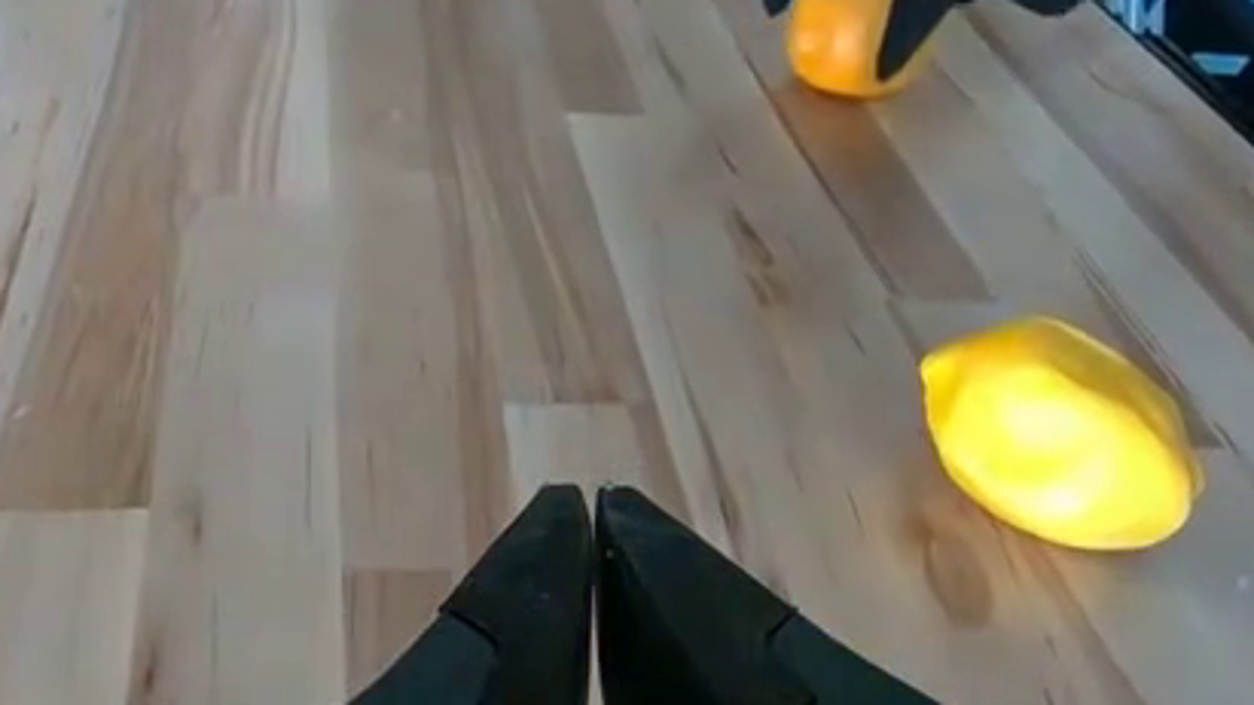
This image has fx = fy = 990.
Query: If the yellow lemon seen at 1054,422 gets picked up only if it is not closer to the camera than the yellow lemon-like toy fruit seen at 837,25, does the yellow lemon get picked up?
Result: no
Query: If a second camera were placed far out along the first camera's view direction, facing back at it, which object would it see as closer, the yellow lemon-like toy fruit seen at 837,25 or the yellow lemon?
Result: the yellow lemon-like toy fruit
Query: Picture a shutter sliding down over the image from the top. Which gets covered first: the yellow lemon or the yellow lemon-like toy fruit seen at 837,25?
Result: the yellow lemon-like toy fruit
